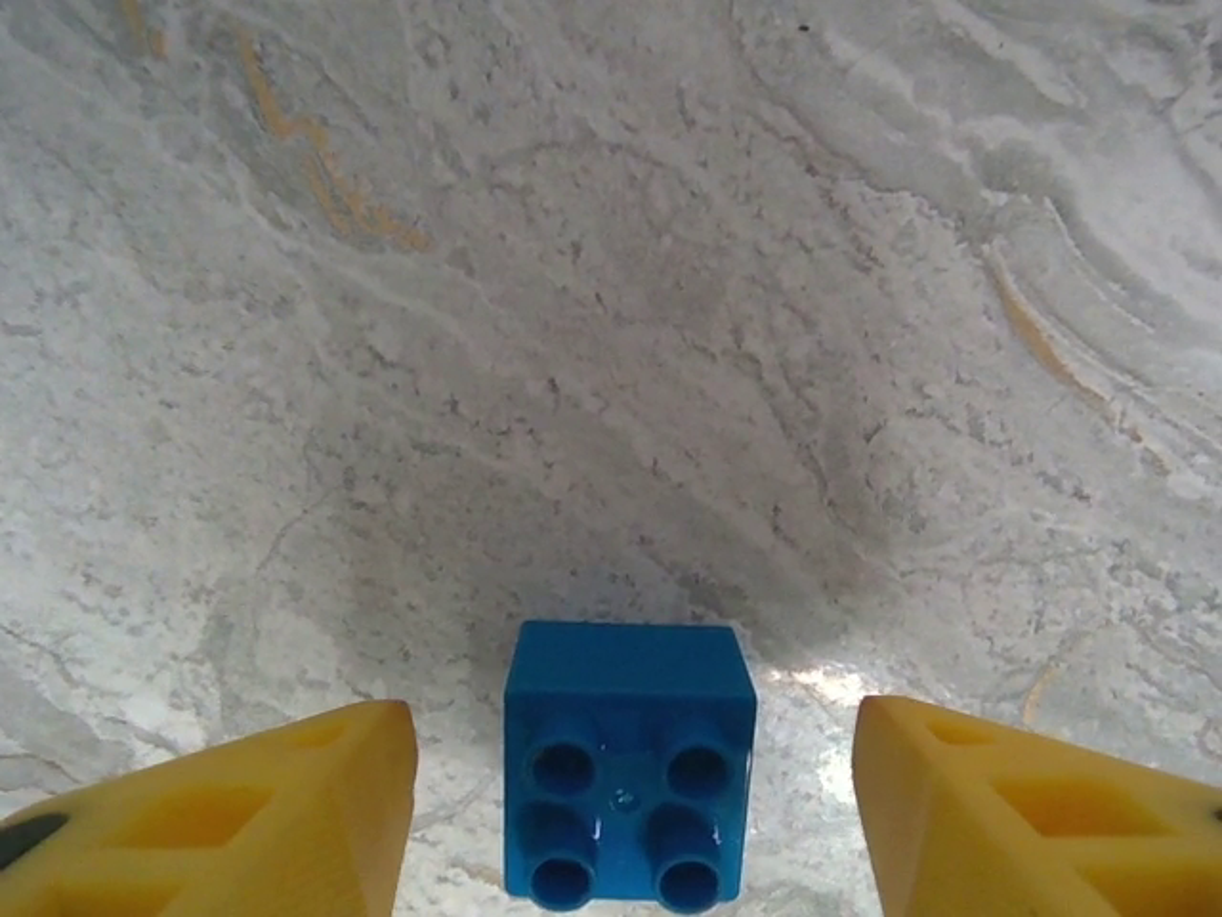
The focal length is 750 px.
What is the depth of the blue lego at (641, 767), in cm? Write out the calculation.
Actual span ≈ 3.1 cm
Endpoints: (505, 764), (751, 771)
Span in pixels = √((751 - 505)² + (771 - 764)²) = 246 px
Depth = focal length × actual span / span in pixels = 750 × 3.1 / 246 = 9.5 cm
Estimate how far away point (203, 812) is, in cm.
7.2
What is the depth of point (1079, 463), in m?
0.11
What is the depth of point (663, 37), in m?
0.09
